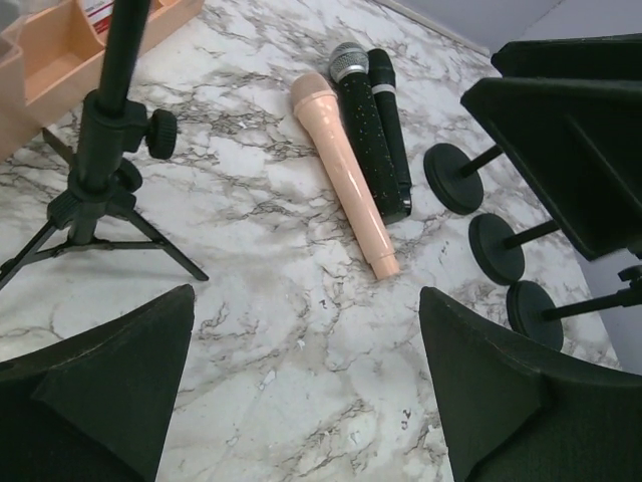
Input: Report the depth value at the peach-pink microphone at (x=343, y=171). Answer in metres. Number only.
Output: 0.411
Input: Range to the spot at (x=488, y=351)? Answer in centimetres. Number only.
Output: 8.7
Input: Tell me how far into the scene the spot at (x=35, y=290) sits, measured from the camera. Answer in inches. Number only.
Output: 9.9
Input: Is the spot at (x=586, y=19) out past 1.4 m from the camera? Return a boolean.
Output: False
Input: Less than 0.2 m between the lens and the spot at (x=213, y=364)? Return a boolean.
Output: False
